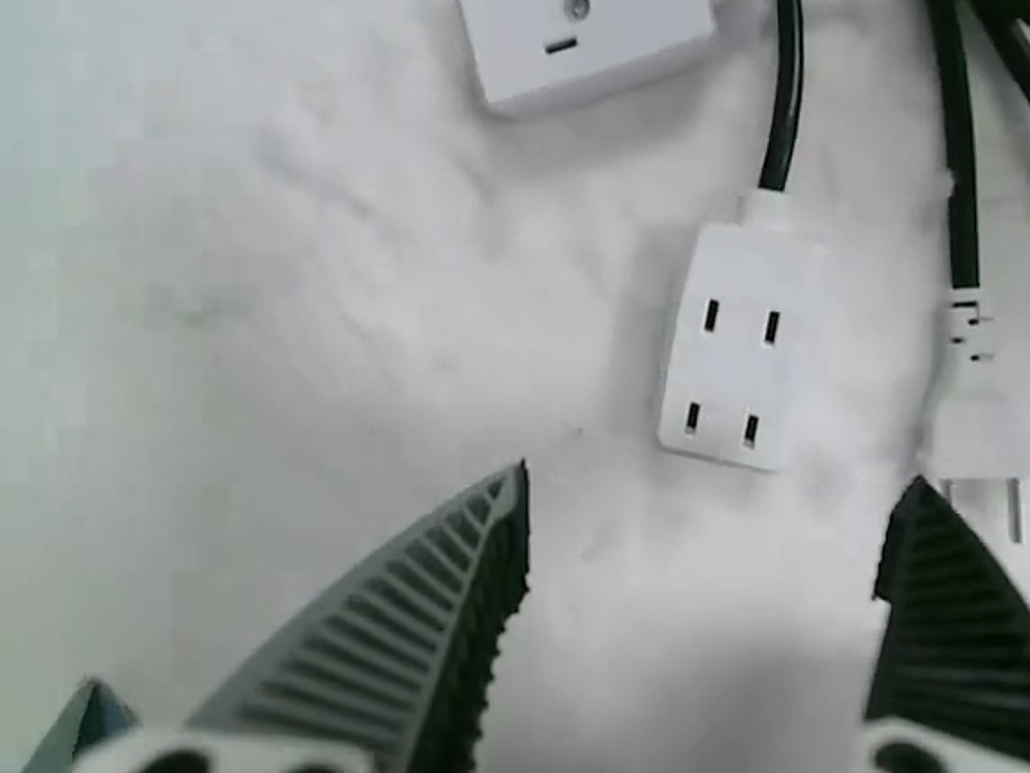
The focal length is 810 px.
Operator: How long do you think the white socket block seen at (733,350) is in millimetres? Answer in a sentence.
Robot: Along its longest axis, the white socket block seen at (733,350) measures 57 mm.
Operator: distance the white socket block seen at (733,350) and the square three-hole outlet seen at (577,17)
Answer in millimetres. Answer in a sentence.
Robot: From the white socket block seen at (733,350) to the square three-hole outlet seen at (577,17) it is 75 mm.
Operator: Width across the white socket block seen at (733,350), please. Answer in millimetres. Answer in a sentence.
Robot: A grasp on the white socket block seen at (733,350) requires a jaw opening of about 24 mm.
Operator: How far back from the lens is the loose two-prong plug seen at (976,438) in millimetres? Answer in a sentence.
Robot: In camera coordinates, the loose two-prong plug seen at (976,438) has a depth of 170 mm.
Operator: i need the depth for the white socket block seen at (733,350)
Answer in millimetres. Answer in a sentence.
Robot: In this image, the depth of the white socket block seen at (733,350) is roughly 165 mm.
